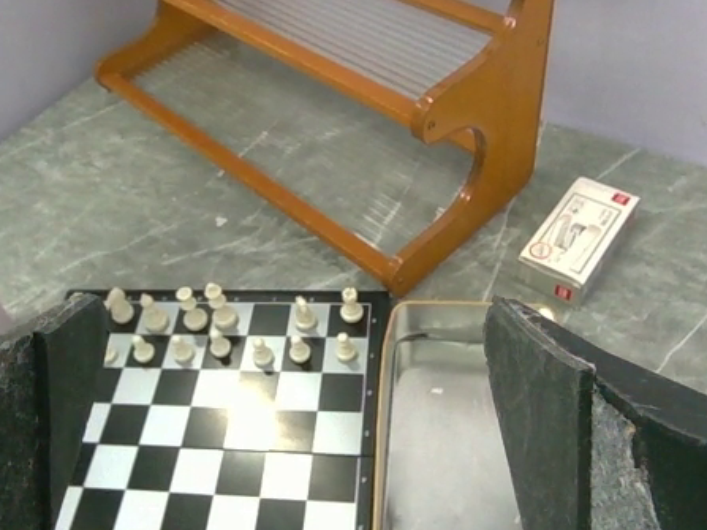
1. I'd like the distance from the camera to the spot at pixel (151, 416). Report lengths in centimeters. Return JSON.
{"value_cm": 50.5}
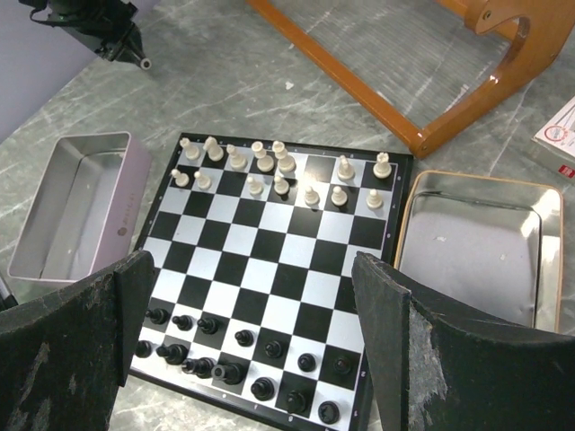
2. I'd like the distance from the camera to the spot at pixel (244, 52). Report lengths in centimeters. Return JSON.
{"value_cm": 54.8}
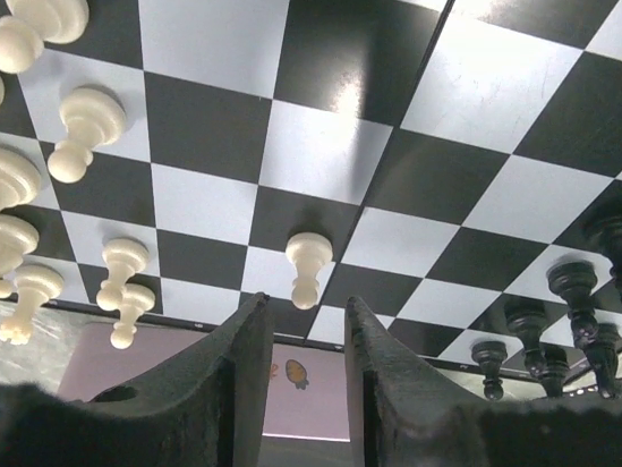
3. I'd like the distance from the camera to the spot at pixel (218, 5). Report lengths in centimeters. Return JSON.
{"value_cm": 10.5}
